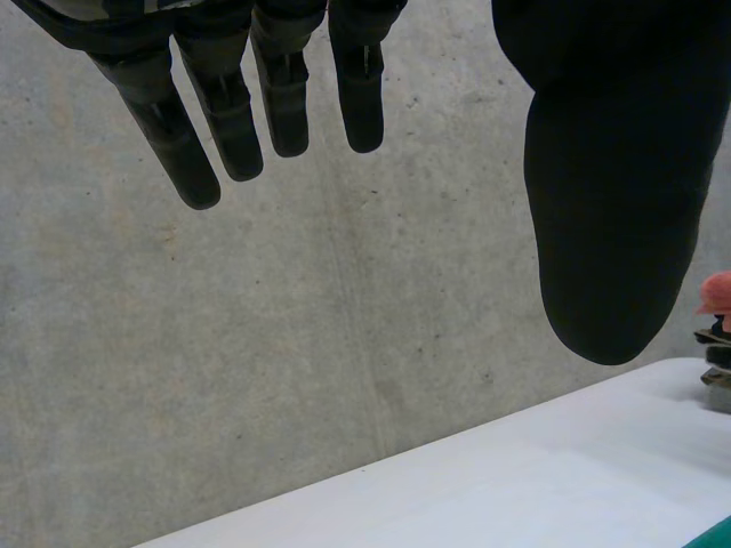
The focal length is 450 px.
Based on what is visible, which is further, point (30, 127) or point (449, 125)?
point (449, 125)

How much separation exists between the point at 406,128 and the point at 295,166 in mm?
205

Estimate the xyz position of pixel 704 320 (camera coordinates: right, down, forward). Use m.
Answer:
(0.724, 0.091, 0.953)

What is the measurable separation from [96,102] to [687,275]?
3.710 ft

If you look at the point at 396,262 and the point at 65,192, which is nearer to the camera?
the point at 65,192

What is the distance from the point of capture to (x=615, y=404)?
724mm

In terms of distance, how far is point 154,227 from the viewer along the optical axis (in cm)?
63.3

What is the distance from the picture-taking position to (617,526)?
0.42 meters

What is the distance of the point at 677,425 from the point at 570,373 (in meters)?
0.24

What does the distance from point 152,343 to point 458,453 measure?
47.2 centimetres

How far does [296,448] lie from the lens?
0.68 m

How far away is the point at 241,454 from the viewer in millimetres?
652

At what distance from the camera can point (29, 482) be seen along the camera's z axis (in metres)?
0.57

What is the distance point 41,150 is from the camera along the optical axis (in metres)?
0.59

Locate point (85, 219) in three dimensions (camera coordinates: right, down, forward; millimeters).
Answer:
(-384, -79, 606)

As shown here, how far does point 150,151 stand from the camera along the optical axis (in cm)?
63.5

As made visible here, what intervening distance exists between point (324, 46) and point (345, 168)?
0.666ft

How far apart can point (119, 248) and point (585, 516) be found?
65.3cm

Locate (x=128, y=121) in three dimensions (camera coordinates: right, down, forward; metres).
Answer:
(-0.336, -0.221, 0.628)

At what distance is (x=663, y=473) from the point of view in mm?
497

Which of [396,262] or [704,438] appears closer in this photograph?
[704,438]
